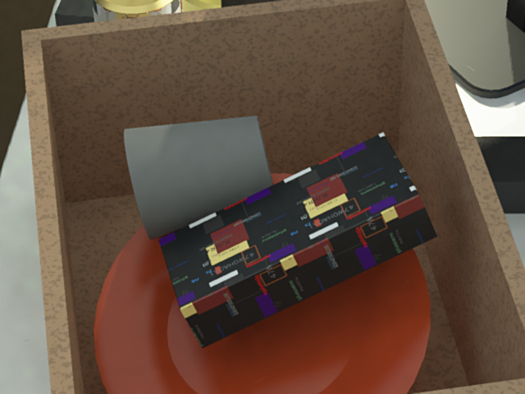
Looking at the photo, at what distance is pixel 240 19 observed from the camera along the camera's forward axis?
1.231 metres

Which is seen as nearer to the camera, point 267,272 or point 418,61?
point 267,272

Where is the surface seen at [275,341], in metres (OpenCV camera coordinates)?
(0.009, 0.100, 1.145)

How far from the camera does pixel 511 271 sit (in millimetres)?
1036

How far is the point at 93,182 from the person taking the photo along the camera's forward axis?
1321 millimetres

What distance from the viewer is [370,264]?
3.583 ft

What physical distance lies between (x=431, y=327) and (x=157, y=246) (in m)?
0.213

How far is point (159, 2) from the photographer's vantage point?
1344 mm

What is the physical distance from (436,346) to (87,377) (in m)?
0.256

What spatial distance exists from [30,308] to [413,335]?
30.7cm

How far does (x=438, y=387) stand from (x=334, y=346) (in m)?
0.096

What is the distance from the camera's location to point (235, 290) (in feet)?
3.538

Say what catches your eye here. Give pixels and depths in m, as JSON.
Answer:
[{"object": "cup", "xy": [194, 170], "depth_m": 1.128}]

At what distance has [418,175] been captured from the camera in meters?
1.274

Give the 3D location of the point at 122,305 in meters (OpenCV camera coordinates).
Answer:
(-0.098, 0.076, 1.165)

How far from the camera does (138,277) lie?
1.177 meters

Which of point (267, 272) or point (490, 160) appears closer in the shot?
point (267, 272)

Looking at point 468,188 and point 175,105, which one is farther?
point 175,105
